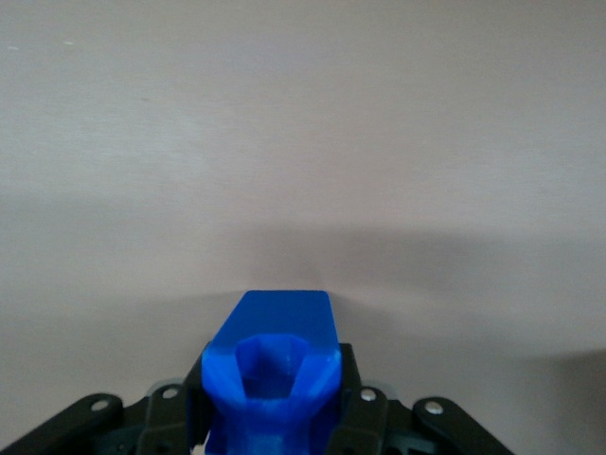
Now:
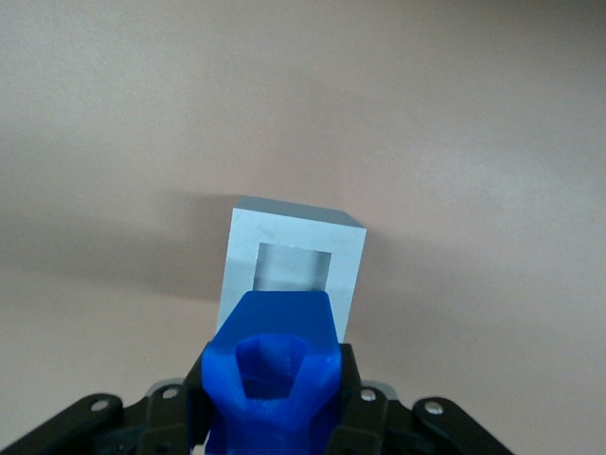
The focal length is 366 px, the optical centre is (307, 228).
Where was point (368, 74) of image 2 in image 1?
out of view
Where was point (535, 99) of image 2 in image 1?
out of view
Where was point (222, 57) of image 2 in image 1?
[585, 157]
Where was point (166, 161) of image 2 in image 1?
[521, 319]
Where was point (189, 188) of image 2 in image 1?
[558, 350]
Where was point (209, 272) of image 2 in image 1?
out of view
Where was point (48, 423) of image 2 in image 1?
on the gripper
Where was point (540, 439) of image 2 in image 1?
out of view
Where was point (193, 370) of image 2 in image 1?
on the gripper
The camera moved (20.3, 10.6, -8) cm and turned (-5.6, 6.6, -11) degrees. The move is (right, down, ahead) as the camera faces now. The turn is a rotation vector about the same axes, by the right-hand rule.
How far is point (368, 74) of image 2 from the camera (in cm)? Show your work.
In image 1: out of view, so can't triangulate
Depth ≈ 30.4 cm
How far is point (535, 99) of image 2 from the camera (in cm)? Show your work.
In image 1: out of view, so can't triangulate
Depth ≈ 32.3 cm
